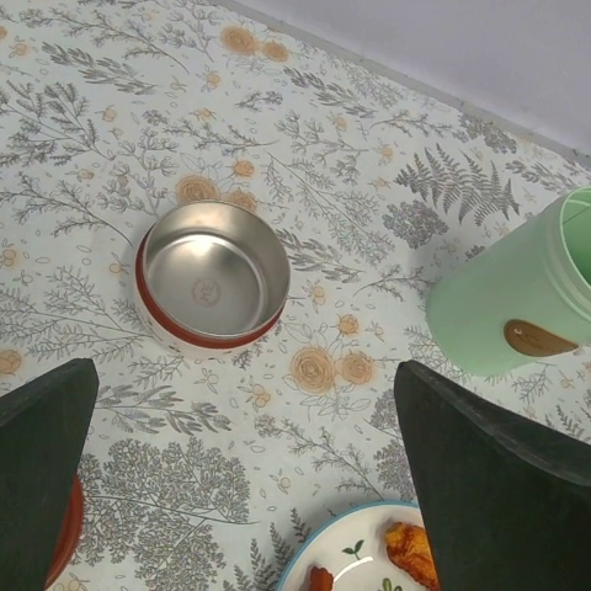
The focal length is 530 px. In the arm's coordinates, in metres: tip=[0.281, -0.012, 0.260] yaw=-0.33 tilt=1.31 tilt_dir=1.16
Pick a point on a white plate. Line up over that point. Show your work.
White plate: pixel (344, 548)
Where the gripper would land: (146, 471)
Gap right in the picture ≈ 0.144 m
Gap up in the picture ≈ -0.049 m
Picture right, in the arm's axes = (cos(yaw), sin(yaw)) = (cos(-0.33), sin(-0.33)) = (0.946, -0.324)
Picture up, in the arm's axes = (-sin(yaw), cos(yaw)) = (0.324, 0.946)
Move = gap right · picture right + gap up · picture up = 0.144 · (0.946, -0.324) + (-0.049) · (0.324, 0.946) = (0.120, -0.093) m
Goal = tip + move = (0.281, -0.012) + (0.120, -0.093) = (0.401, -0.105) m
Length of the move = √(0.120² + (-0.093)²) = 0.152 m
Lined up before the move (within 0.02 m)? 0.152 ≥ 0.02, so no
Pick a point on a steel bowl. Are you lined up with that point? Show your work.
Steel bowl: pixel (213, 270)
Where the gripper would land: (146, 471)
Gap right in the picture ≈ 0.040 m
Gap up in the picture ≈ 0.160 m
Picture right, in the arm's axes = (cos(yaw), sin(yaw)) = (cos(-0.33), sin(-0.33)) = (0.946, -0.324)
Picture up, in the arm's axes = (-sin(yaw), cos(yaw)) = (0.324, 0.946)
Move = gap right · picture right + gap up · picture up = 0.040 · (0.946, -0.324) + 0.160 · (0.324, 0.946) = (0.090, 0.138) m
Goal = tip + move = (0.281, -0.012) + (0.090, 0.138) = (0.371, 0.126) m
Length of the move = √(0.090² + 0.138²) = 0.165 m
Lined up (within 0.02 m)? 0.165 ≥ 0.02, so no
